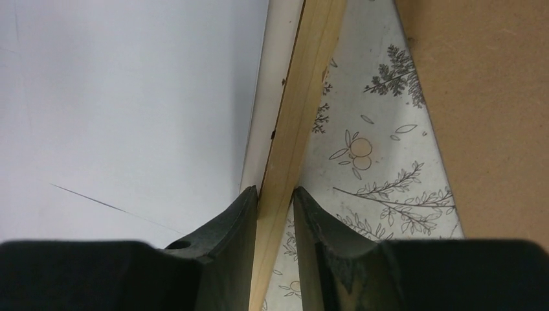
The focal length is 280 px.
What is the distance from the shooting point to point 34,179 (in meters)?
0.200

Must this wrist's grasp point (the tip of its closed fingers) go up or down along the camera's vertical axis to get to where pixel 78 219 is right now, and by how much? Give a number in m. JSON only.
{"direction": "down", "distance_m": 0.026}

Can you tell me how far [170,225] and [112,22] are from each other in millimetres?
122

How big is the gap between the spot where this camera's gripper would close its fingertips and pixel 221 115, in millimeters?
51

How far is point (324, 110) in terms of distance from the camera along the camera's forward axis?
0.137m

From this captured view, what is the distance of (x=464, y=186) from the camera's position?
13.0cm

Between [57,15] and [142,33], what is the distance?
0.057 metres

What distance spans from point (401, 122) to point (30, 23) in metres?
0.218

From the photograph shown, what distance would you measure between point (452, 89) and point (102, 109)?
0.189 metres

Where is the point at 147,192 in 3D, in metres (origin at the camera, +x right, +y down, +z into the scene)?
(-0.083, 0.022, 0.177)

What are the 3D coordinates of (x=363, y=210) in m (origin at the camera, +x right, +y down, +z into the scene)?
(0.045, 0.027, 0.146)

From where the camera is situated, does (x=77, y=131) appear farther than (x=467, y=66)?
Yes

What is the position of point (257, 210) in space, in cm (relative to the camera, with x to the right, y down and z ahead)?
(-1.0, 2.8, 15.3)

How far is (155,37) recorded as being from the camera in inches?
5.80

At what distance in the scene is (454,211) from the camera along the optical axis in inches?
5.30

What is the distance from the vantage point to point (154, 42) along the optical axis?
0.148m

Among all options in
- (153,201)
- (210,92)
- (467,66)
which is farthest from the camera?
(153,201)

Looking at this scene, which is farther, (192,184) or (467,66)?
(192,184)

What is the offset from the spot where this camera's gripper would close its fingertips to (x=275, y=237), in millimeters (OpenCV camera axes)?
(0, 26, 8)

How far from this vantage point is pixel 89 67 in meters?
0.163

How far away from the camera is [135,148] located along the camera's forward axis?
0.170 m

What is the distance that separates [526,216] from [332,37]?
0.393 ft

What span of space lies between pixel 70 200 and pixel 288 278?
0.532 feet

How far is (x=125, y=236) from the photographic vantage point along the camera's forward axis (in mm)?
193

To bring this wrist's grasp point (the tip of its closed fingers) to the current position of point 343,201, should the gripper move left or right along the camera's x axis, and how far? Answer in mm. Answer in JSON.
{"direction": "right", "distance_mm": 36}

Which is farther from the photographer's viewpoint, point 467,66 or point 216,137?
point 216,137

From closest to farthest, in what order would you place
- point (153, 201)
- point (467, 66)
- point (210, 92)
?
point (467, 66), point (210, 92), point (153, 201)
